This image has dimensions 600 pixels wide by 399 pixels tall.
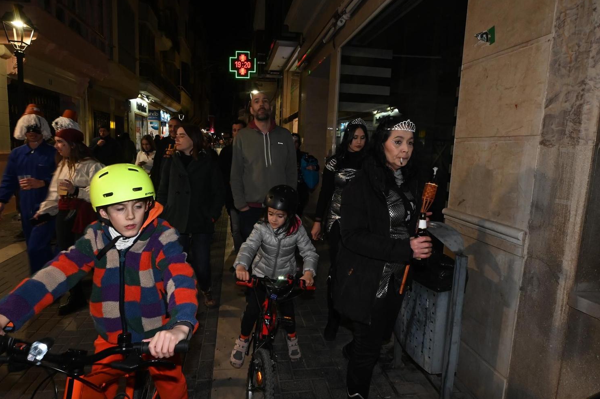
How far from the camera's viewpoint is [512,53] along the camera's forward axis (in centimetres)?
275

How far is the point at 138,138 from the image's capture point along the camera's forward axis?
1027 inches

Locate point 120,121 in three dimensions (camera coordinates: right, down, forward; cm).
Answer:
(-1087, -469, 2125)

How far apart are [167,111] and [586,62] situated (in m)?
35.7

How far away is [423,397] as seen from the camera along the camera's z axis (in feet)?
10.3

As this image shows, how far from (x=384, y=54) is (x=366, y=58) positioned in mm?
479

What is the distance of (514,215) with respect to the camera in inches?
108

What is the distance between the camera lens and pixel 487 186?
120 inches

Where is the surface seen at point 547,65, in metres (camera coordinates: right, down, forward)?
(1.61, -0.88, 2.46)

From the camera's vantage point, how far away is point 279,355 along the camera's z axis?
12.1ft

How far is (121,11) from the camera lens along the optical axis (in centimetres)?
1798

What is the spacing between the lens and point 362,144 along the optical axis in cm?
432

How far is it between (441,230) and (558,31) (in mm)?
1450

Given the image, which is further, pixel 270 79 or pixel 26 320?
pixel 270 79

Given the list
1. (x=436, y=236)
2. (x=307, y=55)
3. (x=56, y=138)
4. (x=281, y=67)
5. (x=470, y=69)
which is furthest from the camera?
(x=281, y=67)

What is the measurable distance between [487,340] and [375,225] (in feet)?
5.02

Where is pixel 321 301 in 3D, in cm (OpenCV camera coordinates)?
(28, 138, 497)

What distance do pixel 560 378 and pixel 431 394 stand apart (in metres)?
1.08

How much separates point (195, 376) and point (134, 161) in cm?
900

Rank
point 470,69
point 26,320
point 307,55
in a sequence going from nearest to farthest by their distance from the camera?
point 26,320 → point 470,69 → point 307,55

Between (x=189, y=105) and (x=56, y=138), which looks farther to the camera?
(x=189, y=105)

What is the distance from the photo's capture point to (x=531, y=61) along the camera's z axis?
101 inches

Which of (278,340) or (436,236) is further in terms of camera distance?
(278,340)
